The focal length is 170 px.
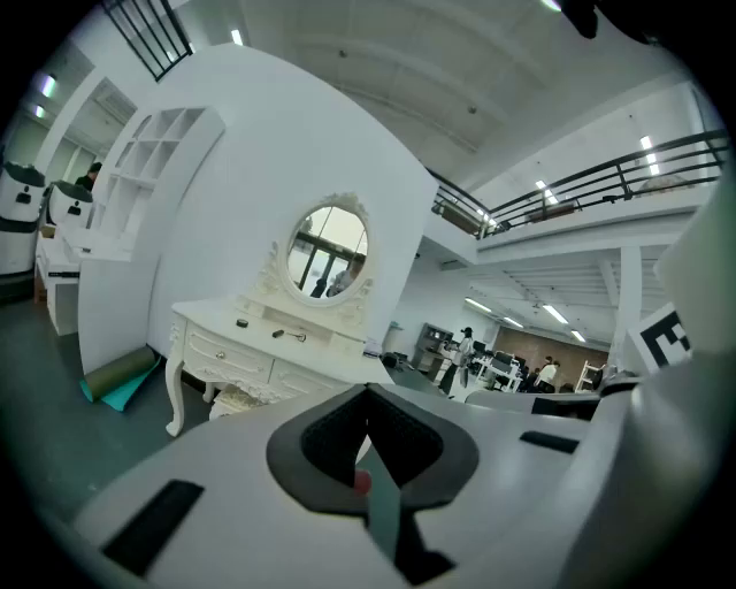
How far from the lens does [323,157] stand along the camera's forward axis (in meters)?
0.940

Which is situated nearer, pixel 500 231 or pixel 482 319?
pixel 500 231

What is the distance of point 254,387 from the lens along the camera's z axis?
22.11 inches

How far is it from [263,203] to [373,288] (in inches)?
34.03

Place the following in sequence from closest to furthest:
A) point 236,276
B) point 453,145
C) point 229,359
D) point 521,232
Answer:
point 229,359 < point 236,276 < point 521,232 < point 453,145

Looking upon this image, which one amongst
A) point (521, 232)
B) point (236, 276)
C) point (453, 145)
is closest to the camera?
point (236, 276)

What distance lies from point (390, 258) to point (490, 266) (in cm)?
251.7

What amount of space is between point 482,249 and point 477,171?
2.399m

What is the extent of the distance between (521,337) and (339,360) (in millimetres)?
5187

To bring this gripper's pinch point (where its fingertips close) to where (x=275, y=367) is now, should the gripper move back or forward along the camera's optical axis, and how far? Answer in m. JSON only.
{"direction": "forward", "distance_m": 0.471}

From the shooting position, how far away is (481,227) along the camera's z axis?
286.7 centimetres

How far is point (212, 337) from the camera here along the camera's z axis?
0.509m

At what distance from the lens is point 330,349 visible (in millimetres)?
824

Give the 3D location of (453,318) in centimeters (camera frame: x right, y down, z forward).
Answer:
(214.7, 52.4, 396.0)

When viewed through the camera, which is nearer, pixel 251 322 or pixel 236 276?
pixel 251 322

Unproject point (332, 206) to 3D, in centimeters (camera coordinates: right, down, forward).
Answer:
(-19.7, -54.4, 97.0)

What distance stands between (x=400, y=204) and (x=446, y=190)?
2550mm

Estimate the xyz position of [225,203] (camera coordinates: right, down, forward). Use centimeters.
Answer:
(-89.5, -60.2, 85.8)

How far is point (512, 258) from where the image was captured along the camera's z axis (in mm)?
2025

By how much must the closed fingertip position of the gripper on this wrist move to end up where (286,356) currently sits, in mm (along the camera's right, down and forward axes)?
(-294, 163, 473)

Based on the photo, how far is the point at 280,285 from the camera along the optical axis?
93.7cm

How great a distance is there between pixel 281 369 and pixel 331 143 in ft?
4.489

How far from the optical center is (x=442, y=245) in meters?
2.614

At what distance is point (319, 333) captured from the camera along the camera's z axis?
94.1cm

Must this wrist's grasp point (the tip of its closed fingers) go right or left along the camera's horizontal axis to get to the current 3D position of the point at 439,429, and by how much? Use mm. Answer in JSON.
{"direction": "right", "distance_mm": 20}

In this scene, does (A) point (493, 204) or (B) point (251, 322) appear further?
(A) point (493, 204)

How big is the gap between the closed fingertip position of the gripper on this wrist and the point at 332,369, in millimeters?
575
